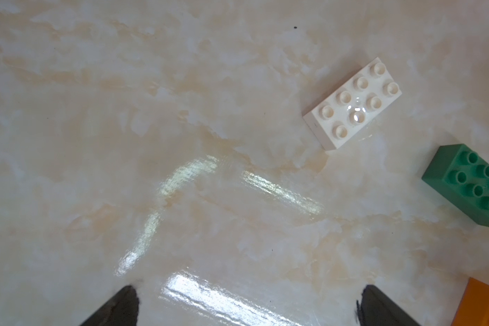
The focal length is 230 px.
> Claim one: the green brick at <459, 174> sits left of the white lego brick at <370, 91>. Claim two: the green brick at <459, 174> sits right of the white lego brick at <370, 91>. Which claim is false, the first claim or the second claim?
The first claim
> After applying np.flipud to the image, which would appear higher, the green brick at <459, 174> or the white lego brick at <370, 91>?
The green brick
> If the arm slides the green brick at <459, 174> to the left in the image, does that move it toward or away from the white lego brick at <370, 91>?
Toward
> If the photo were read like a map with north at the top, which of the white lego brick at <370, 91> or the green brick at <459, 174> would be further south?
The green brick
